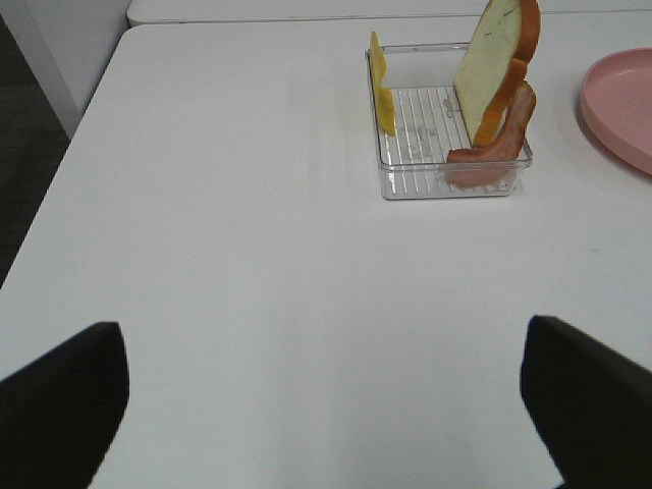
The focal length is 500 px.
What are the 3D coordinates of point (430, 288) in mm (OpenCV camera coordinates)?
(87, 55, 411)

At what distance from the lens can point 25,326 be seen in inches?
15.70

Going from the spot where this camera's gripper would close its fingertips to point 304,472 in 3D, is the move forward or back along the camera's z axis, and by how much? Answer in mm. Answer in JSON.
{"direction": "forward", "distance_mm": 204}

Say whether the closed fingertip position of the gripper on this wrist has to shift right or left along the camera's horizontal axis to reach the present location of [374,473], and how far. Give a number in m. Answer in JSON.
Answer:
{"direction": "right", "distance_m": 0.032}

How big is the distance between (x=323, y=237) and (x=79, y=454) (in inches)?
13.95

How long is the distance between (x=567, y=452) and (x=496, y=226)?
36.7 centimetres

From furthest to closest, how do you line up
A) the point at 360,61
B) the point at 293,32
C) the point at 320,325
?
the point at 293,32 > the point at 360,61 > the point at 320,325

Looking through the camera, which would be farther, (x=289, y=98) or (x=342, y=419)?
(x=289, y=98)

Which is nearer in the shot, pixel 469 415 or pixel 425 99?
pixel 469 415

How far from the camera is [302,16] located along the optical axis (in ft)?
2.284

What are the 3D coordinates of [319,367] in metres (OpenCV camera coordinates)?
(-0.003, 0.107, 0.370)

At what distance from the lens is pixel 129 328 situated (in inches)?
15.56

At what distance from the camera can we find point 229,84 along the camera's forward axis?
1.975 feet

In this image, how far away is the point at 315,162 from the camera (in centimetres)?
51.3

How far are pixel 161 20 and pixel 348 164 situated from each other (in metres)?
0.382

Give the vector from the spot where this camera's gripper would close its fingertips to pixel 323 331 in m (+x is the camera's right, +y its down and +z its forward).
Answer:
(0.000, 0.053, 0.268)

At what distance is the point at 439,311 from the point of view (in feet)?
1.305

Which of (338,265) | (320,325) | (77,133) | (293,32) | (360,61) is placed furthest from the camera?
(293,32)

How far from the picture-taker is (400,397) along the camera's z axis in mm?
354

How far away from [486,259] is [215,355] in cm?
23.5

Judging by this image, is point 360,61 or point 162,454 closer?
point 162,454

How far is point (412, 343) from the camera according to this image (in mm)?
380

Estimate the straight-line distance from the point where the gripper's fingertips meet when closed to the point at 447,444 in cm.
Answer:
25.5

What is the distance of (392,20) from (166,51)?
30.1 cm

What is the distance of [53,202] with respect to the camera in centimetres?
48.6

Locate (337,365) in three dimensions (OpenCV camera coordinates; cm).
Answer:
(1.0, 10.5, 37.1)

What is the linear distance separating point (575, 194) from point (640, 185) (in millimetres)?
63
